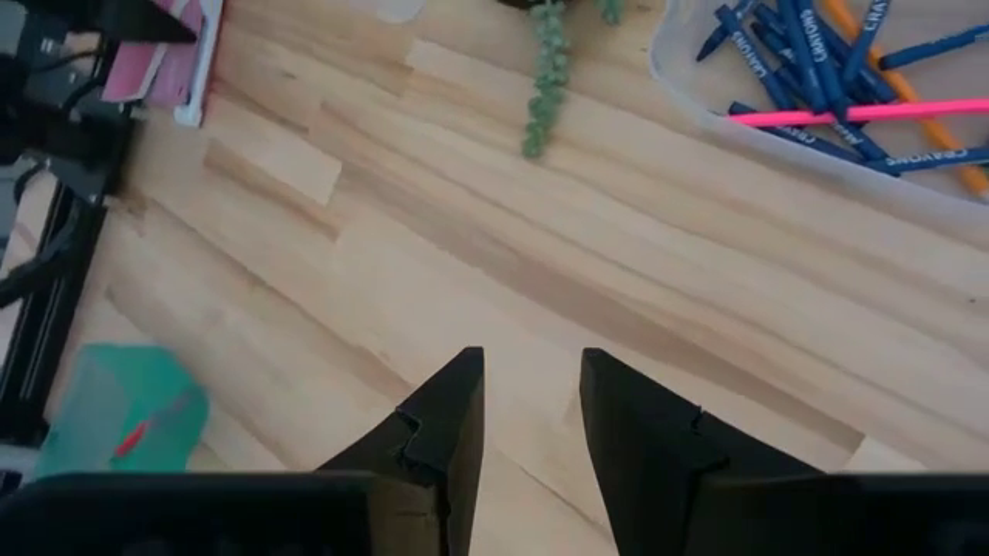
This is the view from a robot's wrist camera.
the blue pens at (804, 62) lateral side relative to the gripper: Right.
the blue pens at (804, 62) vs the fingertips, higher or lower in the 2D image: Higher.
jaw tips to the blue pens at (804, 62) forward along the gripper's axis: 20.3 cm.
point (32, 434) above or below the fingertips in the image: Below.
